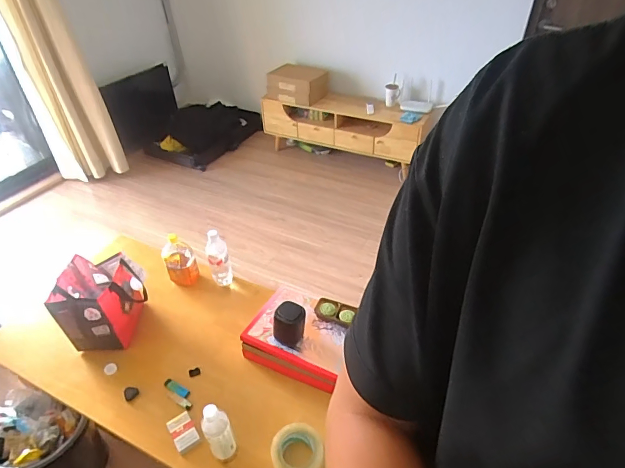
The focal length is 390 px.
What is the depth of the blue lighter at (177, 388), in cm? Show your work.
Endpoints: (164, 381), (189, 395)
Physical span ≈ 8.0 cm
Span in pixels = √((189 − 164)² + (395 − 381)²) = 29 px
Distance from the camera = focal length × physical span ÷ span in pixels = 390 × 8.0 ÷ 29 = 107.6 cm
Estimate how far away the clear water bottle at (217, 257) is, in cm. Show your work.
Endpoints: (211, 229), (224, 286)
Physical span ≈ 20.3 cm
Span in pixels = √((224 − 211)² + (286 − 229)²) = 58 px
Distance from the camera = focal length × physical span ÷ span in pixels = 390 × 20.3 ÷ 58 = 136.5 cm
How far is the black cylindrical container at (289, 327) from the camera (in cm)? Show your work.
Endpoints: (290, 300), (290, 348)
Physical span ≈ 13.3 cm
Span in pixels = 348 − 300 = 48 px
Distance from the camera = focal length × physical span ÷ span in pixels = 390 × 13.3 ÷ 48 = 108.1 cm
